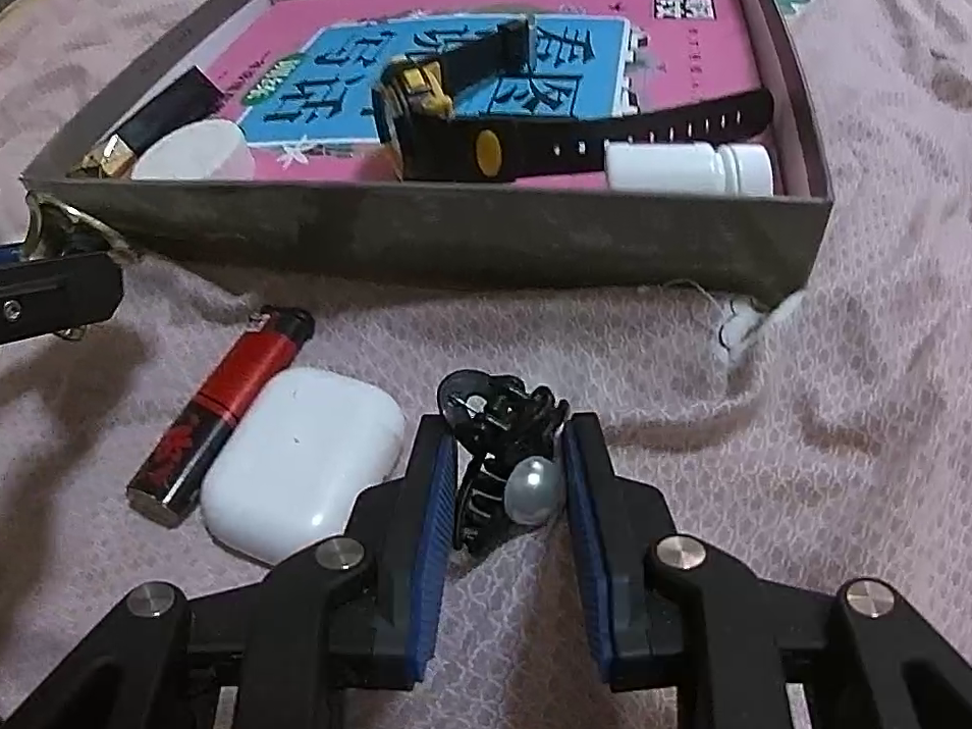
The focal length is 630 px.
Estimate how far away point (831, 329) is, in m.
0.151
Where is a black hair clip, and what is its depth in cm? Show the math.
Position in the image: (504, 425)
Edge pixels: (500, 376), (517, 533)
Size in pixels = sqrt((517 - 500)^2 + (533 - 376)^2) = 158 px
Actual size ≈ 3.1 cm
Depth = focal length * actual size / size in pixels = 630 * 3.1 / 158 = 12.4 cm
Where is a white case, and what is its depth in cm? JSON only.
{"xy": [323, 434], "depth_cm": 15.4}
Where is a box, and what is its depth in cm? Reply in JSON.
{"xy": [414, 232], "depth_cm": 17.6}
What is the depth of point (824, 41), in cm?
27.5
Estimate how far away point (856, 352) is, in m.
0.147
